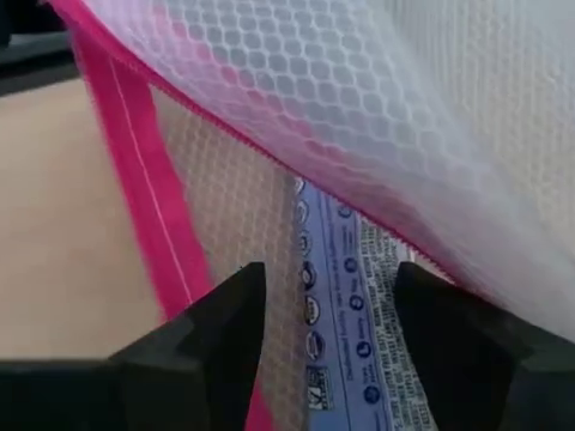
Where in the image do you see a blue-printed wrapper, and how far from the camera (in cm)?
(336, 323), 10.8 cm

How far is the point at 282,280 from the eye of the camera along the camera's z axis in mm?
117

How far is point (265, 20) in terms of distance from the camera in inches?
2.92

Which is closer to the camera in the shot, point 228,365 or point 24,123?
point 228,365

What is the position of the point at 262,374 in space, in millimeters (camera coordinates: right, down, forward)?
(-7, 44, 108)

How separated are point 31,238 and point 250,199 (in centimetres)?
6.3

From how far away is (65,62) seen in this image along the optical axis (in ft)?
0.438

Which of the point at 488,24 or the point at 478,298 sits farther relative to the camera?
the point at 488,24

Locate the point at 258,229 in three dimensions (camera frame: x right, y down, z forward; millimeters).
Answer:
(-9, 4, 123)

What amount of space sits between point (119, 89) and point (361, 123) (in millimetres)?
88

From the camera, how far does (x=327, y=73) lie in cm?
7.3

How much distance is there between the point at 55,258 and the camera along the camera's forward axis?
0.359 feet

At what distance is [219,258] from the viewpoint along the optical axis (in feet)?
0.393

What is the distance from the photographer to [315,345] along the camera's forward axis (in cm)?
10.8

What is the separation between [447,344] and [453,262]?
0.055ft

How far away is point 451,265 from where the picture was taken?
7.8 centimetres

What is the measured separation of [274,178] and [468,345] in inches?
2.98

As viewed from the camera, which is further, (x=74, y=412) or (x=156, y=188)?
(x=156, y=188)
